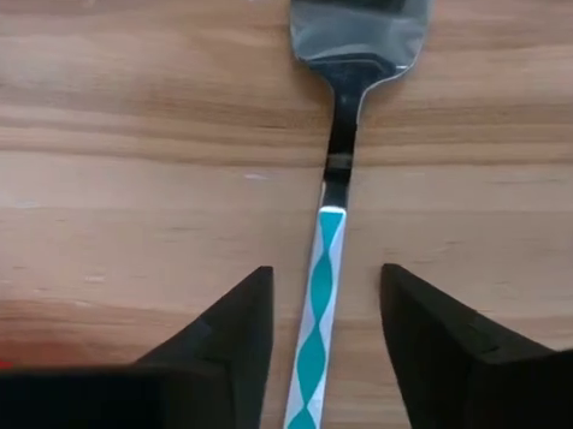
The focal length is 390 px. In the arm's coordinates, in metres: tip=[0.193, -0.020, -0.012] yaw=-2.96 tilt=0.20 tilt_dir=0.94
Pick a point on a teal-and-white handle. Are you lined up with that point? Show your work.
Teal-and-white handle: at (319, 321)
Going straight down, the gripper lands at: (325, 278)
Offset right in the picture ≈ -0.001 m
Offset up in the picture ≈ -0.015 m
Picture right, in the arm's axes = (cos(yaw), sin(yaw)) = (cos(-2.96), sin(-2.96)) = (-0.984, -0.181)
Picture up, in the arm's axes = (-sin(yaw), cos(yaw)) = (0.181, -0.984)
Move = offset right × picture right + offset up × picture up = -0.001 × (-0.984, -0.181) + (-0.015) × (0.181, -0.984) = (-0.002, 0.015) m
Target = tip + move = (0.193, -0.020) + (-0.002, 0.015) = (0.191, -0.005) m
Length of the move = √((-0.002)² + 0.015²) = 0.015 m
Lined up (within 0.02 m)? 0.015 < 0.02, so yes
